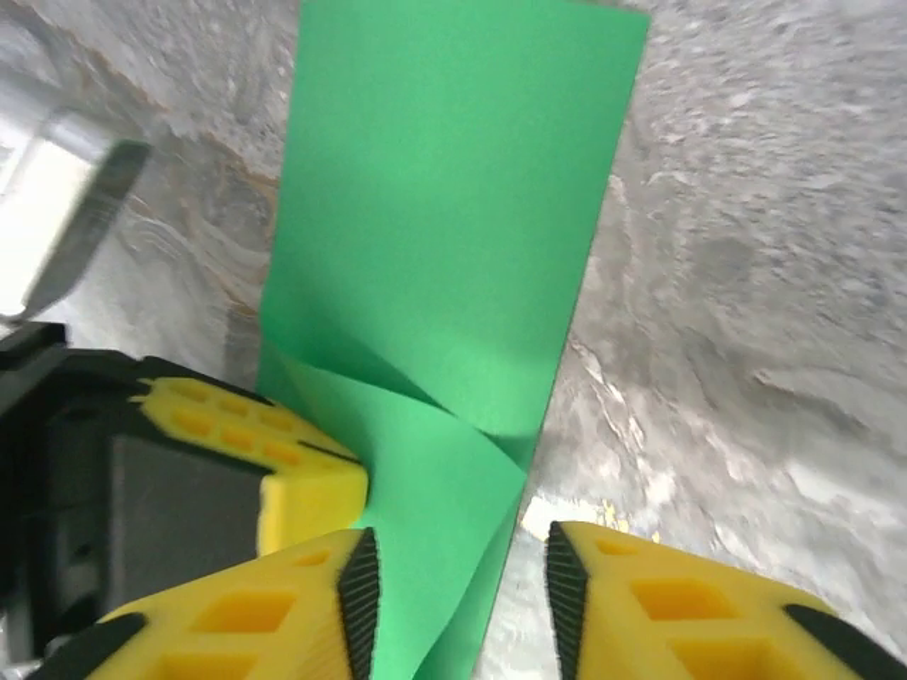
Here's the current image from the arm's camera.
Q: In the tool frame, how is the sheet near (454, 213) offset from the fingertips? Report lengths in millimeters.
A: You'd move 1 mm left, 41 mm up and 72 mm forward.
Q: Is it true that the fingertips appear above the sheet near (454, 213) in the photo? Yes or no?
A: No.
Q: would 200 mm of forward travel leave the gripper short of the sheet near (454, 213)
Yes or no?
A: no
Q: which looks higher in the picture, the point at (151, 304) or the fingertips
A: In the picture, the point at (151, 304) appears higher than the fingertips.
